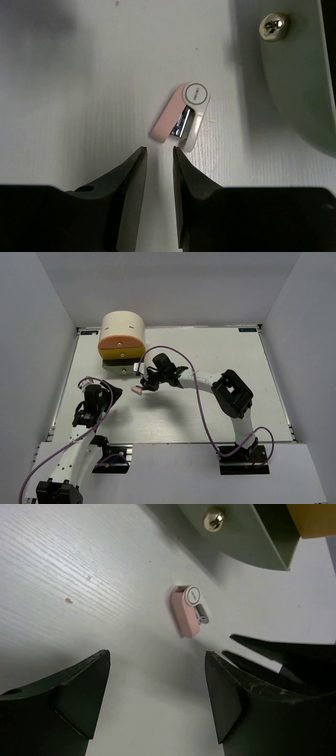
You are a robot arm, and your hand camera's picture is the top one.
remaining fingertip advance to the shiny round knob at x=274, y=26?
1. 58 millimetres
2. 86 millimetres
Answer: 2.
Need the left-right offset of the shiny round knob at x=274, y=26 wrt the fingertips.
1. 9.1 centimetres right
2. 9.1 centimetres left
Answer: 1.
